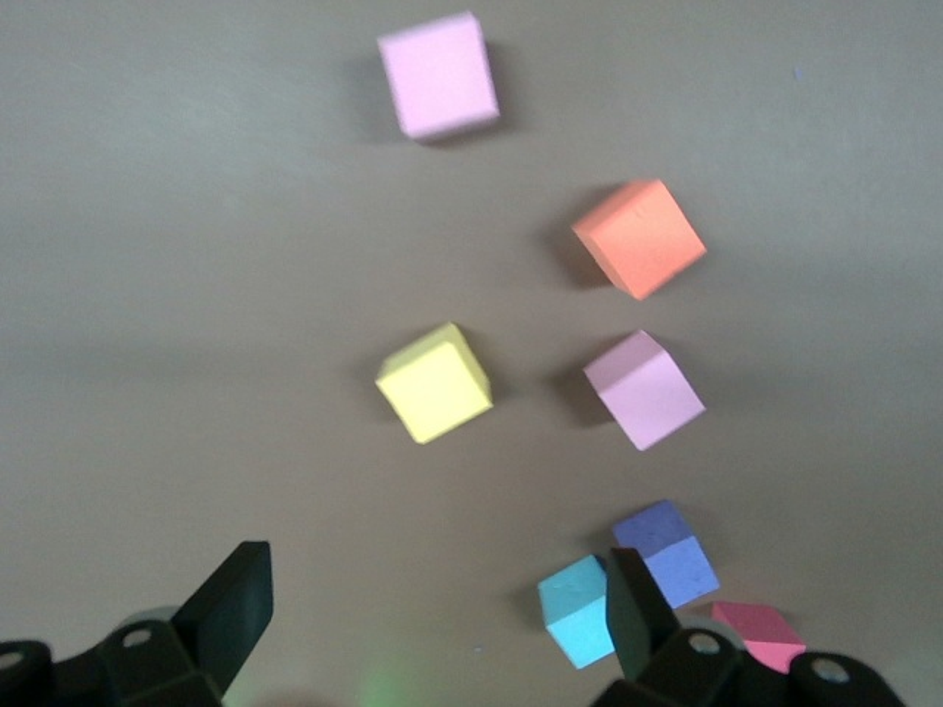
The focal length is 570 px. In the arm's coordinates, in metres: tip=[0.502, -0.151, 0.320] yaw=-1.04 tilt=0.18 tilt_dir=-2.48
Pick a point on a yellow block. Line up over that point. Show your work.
Yellow block: at (433, 382)
Going straight down, the gripper lands at: (452, 349)
Gap right in the picture ≈ -0.015 m
Gap up in the picture ≈ -0.025 m
Picture right, in the arm's axes = (cos(yaw), sin(yaw)) = (cos(-1.04), sin(-1.04)) = (0.506, -0.862)
Picture up, in the arm's axes = (-sin(yaw), cos(yaw)) = (0.862, 0.506)
Move = gap right · picture right + gap up · picture up = -0.015 · (0.506, -0.862) + (-0.025) · (0.862, 0.506) = (-0.029, 0.000) m
New position = tip + move = (0.502, -0.151) + (-0.029, 0.000) = (0.473, -0.151) m
Distance to move = √((-0.029)² + 0.000²) = 0.029 m
Already lined up (within 0.02 m)? 0.029 ≥ 0.02, so no
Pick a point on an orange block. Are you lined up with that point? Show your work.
Orange block: at (640, 236)
Going straight down, the gripper lands at: (452, 349)
Gap right in the picture ≈ 0.133 m
Gap up in the picture ≈ 0.078 m
Picture right, in the arm's axes = (cos(yaw), sin(yaw)) = (cos(-1.04), sin(-1.04)) = (0.506, -0.862)
Picture up, in the arm's axes = (-sin(yaw), cos(yaw)) = (0.862, 0.506)
Move = gap right · picture right + gap up · picture up = 0.133 · (0.506, -0.862) + 0.078 · (0.862, 0.506) = (0.135, -0.075) m
New position = tip + move = (0.502, -0.151) + (0.135, -0.075) = (0.637, -0.226) m
Distance to move = √(0.135² + (-0.075)²) = 0.154 m
Lined up (within 0.02 m)? 0.154 ≥ 0.02, so no
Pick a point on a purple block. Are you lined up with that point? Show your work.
Purple block: at (637, 379)
Going straight down, the gripper lands at: (452, 349)
Gap right in the picture ≈ 0.137 m
Gap up in the picture ≈ -0.027 m
Picture right, in the arm's axes = (cos(yaw), sin(yaw)) = (cos(-1.04), sin(-1.04)) = (0.506, -0.862)
Picture up, in the arm's axes = (-sin(yaw), cos(yaw)) = (0.862, 0.506)
Move = gap right · picture right + gap up · picture up = 0.137 · (0.506, -0.862) + (-0.027) · (0.862, 0.506) = (0.046, -0.132) m
New position = tip + move = (0.502, -0.151) + (0.046, -0.132) = (0.548, -0.283) m
Distance to move = √(0.046² + (-0.132)²) = 0.140 m
Lined up (within 0.02 m)? 0.140 ≥ 0.02, so no
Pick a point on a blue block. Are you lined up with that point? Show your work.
Blue block: at (575, 592)
Going straight down, the gripper lands at: (452, 349)
Gap right in the picture ≈ 0.102 m
Gap up in the picture ≈ -0.239 m
Picture right, in the arm's axes = (cos(yaw), sin(yaw)) = (cos(-1.04), sin(-1.04)) = (0.506, -0.862)
Picture up, in the arm's axes = (-sin(yaw), cos(yaw)) = (0.862, 0.506)
Move = gap right · picture right + gap up · picture up = 0.102 · (0.506, -0.862) + (-0.239) · (0.862, 0.506) = (-0.154, -0.209) m
New position = tip + move = (0.502, -0.151) + (-0.154, -0.209) = (0.348, -0.360) m
Distance to move = √((-0.154)² + (-0.209)²) = 0.260 m
Lined up (within 0.02 m)? 0.260 ≥ 0.02, so no
